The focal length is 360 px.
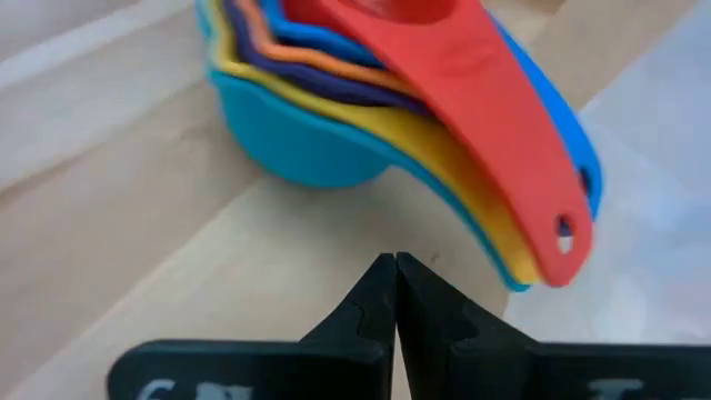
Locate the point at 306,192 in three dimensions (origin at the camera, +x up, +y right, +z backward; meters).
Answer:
(0.004, -0.021, -0.142)

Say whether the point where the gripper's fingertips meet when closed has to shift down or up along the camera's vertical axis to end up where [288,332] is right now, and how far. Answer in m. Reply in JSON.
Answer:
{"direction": "down", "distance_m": 0.024}

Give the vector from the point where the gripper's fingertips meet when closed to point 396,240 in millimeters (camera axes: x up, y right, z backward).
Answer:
(4, 5, -38)

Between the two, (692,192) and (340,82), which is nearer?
(340,82)

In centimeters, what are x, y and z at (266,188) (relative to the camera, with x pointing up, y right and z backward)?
(0.6, -3.6, -13.8)

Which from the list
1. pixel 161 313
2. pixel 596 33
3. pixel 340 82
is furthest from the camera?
pixel 596 33

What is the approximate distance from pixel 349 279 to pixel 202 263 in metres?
0.051

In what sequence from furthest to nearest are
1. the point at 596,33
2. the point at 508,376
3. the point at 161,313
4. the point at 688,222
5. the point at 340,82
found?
the point at 596,33
the point at 688,222
the point at 161,313
the point at 340,82
the point at 508,376

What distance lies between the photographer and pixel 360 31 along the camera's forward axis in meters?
0.082

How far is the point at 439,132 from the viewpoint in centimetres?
9.6

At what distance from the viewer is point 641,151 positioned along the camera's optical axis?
0.738 feet

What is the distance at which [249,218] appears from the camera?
131 mm

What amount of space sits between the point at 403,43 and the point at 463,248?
98mm

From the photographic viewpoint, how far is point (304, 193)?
0.142 metres

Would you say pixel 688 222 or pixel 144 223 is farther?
pixel 688 222

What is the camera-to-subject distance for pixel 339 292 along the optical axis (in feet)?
0.430

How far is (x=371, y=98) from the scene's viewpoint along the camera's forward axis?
0.301ft

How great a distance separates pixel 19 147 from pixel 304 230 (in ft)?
0.316

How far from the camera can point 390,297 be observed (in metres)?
0.075

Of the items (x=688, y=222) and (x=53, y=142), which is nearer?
(x=53, y=142)

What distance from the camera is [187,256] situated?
0.391ft

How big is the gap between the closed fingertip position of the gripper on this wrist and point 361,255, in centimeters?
3.2

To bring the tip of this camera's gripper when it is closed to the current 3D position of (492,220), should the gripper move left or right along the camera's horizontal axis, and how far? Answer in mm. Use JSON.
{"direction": "right", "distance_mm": 26}

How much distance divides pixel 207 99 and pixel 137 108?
0.082 ft

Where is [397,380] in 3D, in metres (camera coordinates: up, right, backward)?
(-0.062, 0.013, -0.125)

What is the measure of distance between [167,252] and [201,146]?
4.2cm

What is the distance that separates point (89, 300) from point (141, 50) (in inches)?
3.87
